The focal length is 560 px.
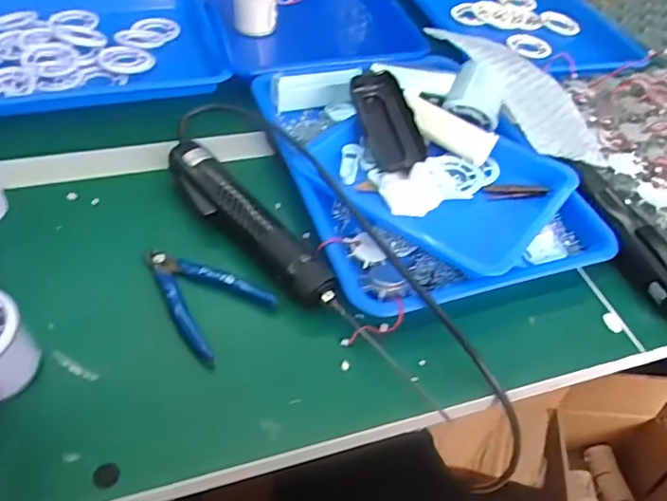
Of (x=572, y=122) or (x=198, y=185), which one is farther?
(x=572, y=122)

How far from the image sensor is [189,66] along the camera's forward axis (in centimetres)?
65.9

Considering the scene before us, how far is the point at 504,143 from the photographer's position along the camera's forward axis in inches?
22.28

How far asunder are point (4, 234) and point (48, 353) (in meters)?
0.126

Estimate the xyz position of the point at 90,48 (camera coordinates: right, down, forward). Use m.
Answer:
(-0.281, -0.233, 0.647)

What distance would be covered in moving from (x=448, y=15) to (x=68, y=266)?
0.626 metres

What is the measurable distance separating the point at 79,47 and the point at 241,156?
25.8 cm

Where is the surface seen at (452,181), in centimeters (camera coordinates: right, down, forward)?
(11.2, -6.5, 52.9)

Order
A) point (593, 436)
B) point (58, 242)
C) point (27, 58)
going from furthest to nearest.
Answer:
point (593, 436) > point (27, 58) > point (58, 242)

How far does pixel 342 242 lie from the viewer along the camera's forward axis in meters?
0.475

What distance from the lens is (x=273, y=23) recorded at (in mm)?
720

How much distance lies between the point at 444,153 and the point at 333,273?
204 mm

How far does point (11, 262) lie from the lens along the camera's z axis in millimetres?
441

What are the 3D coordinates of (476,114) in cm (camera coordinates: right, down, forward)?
(14.7, -14.0, 57.8)

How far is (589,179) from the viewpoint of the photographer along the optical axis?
0.532m

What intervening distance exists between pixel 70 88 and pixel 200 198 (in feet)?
0.812

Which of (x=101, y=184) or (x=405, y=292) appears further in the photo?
(x=101, y=184)

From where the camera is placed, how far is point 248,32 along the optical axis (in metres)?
0.711

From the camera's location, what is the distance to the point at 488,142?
541 mm

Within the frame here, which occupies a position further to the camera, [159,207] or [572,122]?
[572,122]

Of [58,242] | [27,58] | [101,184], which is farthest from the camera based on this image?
[27,58]

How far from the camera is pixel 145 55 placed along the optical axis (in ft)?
2.136

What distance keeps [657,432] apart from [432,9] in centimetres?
86.0
